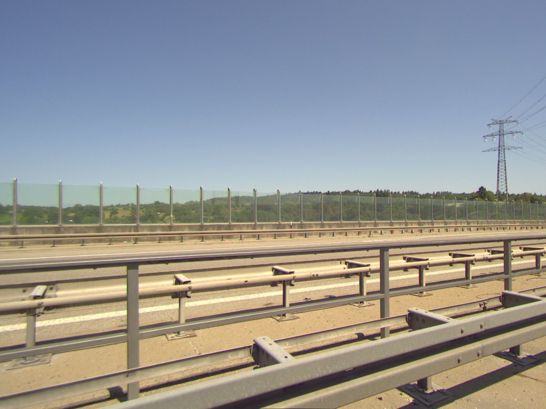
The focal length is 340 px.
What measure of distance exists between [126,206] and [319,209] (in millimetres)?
14607

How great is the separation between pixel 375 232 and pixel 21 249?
2379 centimetres

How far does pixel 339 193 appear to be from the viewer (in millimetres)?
28793

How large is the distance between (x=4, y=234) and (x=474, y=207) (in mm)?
42043

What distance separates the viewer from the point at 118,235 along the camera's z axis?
20075mm

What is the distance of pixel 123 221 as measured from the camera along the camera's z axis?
21422mm

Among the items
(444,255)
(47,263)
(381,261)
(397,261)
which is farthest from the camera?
(47,263)

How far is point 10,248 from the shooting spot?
17.5 meters

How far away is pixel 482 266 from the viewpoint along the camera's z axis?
8.93 m

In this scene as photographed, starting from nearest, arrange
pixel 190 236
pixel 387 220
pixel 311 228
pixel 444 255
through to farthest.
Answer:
pixel 444 255 → pixel 190 236 → pixel 311 228 → pixel 387 220

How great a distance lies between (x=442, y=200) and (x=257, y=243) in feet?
82.7

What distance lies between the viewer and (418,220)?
3317 cm

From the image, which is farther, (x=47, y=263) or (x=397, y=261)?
(x=47, y=263)

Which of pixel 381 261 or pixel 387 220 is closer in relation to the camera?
pixel 381 261

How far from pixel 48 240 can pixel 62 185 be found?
3.07 metres

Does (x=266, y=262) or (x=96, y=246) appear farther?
(x=96, y=246)

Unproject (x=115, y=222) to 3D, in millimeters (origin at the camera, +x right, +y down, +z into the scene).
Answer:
(-9552, 1042, 21226)

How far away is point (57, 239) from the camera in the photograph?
65.0 feet

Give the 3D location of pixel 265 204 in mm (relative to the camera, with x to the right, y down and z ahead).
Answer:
(-1235, 37, 61162)

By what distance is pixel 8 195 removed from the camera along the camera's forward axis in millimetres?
19217

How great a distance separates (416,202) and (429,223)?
7.98 feet

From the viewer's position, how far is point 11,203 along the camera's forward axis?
19.0 meters

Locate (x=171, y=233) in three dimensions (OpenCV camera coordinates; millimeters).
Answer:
(-6286, 1759, 21337)
